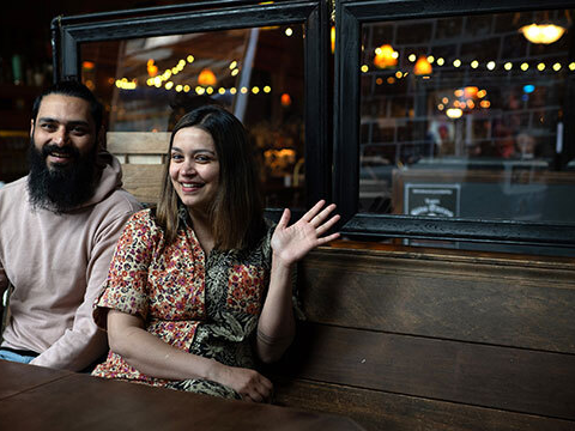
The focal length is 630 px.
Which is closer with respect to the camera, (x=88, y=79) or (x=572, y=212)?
(x=88, y=79)

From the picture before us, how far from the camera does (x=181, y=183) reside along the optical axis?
175cm

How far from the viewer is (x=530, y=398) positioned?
157cm

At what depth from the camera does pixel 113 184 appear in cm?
211

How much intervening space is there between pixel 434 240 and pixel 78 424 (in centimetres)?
109

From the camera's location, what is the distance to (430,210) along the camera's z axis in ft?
12.8

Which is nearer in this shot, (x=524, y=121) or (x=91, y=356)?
(x=91, y=356)

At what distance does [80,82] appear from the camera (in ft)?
7.70

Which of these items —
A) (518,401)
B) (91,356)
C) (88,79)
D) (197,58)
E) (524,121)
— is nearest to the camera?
(518,401)

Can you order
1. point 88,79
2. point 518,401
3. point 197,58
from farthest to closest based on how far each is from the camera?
point 197,58
point 88,79
point 518,401

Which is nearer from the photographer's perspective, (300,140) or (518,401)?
(518,401)

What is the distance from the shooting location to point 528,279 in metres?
1.57

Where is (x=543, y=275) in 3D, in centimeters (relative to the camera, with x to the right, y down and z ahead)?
(64, 15, 155)

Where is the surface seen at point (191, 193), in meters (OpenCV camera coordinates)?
(-0.27, -0.06, 1.74)

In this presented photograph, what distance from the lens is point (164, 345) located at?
62.6 inches

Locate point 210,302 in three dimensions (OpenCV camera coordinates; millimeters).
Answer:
(-211, 237, 1711)

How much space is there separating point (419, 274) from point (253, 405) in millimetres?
714

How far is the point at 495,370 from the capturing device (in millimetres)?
1595

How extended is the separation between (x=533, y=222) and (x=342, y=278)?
54 centimetres

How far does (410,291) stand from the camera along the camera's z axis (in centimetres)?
168

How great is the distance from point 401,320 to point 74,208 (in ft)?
3.67

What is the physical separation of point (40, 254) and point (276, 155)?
190 inches

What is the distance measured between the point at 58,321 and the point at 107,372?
16.1 inches
